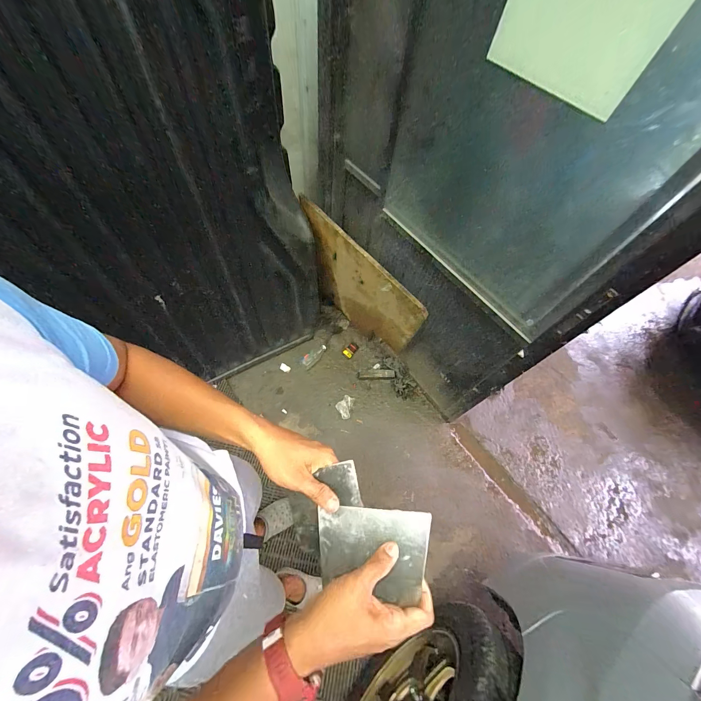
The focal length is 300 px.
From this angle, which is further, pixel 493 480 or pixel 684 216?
pixel 493 480

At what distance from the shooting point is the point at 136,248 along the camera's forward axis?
2.942 feet

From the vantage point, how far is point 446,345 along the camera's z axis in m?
1.29

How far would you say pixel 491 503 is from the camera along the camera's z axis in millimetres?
1417

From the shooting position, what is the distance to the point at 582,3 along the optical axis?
0.57 meters

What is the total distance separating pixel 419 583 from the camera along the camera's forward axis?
34.6 cm

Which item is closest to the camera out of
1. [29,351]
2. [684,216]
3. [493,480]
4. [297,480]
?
[29,351]

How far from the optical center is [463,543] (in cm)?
131.3

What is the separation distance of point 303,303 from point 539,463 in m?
1.47

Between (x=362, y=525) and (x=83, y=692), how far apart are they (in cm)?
26.7

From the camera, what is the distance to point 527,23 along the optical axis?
599 millimetres

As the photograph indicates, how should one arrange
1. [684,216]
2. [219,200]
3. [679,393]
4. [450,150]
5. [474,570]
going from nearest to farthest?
[684,216] → [450,150] → [219,200] → [474,570] → [679,393]

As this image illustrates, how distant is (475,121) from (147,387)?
92.1 centimetres

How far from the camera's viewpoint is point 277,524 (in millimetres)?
1236

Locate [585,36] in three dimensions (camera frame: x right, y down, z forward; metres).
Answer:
(0.481, -0.643, 0.608)

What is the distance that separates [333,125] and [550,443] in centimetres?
184.7

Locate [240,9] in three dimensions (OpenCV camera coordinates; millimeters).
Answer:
(-260, -809, 706)

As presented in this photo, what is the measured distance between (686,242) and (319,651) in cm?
86.8

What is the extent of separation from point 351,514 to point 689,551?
1975mm

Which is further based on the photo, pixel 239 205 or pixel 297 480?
pixel 239 205

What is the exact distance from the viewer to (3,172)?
2.214 ft

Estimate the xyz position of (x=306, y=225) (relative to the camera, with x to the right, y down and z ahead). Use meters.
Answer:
(-0.176, -0.503, 1.199)

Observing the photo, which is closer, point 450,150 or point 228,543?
point 228,543
